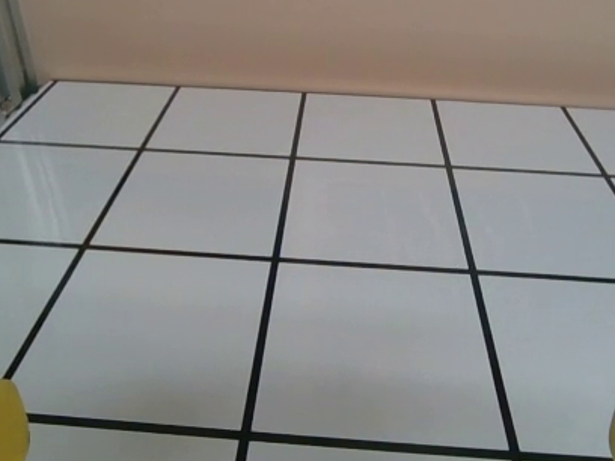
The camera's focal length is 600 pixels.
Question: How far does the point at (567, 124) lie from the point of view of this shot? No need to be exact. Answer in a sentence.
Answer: The point at (567, 124) sits 430 mm from the camera.

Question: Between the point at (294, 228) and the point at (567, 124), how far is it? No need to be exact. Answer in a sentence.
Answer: The distance of the point at (567, 124) from the point at (294, 228) is about 236 mm.

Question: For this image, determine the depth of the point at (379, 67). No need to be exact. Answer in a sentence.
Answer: The camera sees the point at (379, 67) at a depth of 484 mm.

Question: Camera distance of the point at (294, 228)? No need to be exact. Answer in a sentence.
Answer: From the viewpoint of this photo, the point at (294, 228) is 326 mm away.

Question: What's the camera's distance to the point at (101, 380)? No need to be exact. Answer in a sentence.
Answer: The point at (101, 380) appears at a camera distance of 245 mm.

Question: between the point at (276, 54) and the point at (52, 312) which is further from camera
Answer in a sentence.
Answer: Of the point at (276, 54) and the point at (52, 312), the one with the larger depth is the point at (276, 54).

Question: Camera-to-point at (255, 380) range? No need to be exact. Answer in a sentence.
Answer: The point at (255, 380) appears at a camera distance of 246 mm.

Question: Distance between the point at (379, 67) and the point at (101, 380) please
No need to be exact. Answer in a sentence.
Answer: The actual distance between the point at (379, 67) and the point at (101, 380) is close to 340 mm.

